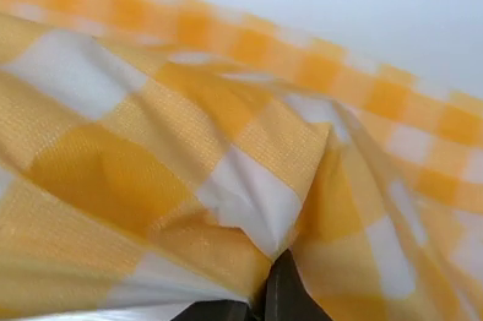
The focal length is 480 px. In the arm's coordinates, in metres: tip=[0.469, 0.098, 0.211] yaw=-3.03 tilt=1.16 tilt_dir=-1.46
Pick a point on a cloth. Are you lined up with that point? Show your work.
Cloth: pixel (83, 189)
Spot straight below the gripper: (271, 304)
Offset right in the image ≈ -0.072 m
Offset up in the image ≈ 0.031 m
Image right, in the arm's axes = (cos(yaw), sin(yaw)) = (cos(-3.03), sin(-3.03)) = (-0.994, -0.111)
Image up, in the arm's axes = (-sin(yaw), cos(yaw)) = (0.111, -0.994)
Move = offset right × image right + offset up × image up = -0.072 × (-0.994, -0.111) + 0.031 × (0.111, -0.994) = (0.075, -0.023) m
Target = tip + move = (0.469, 0.098) + (0.075, -0.023) = (0.544, 0.075) m
Length of the move = √(0.075² + (-0.023)²) = 0.078 m
Lined up (within 0.02 m)? 0.078 ≥ 0.02, so no
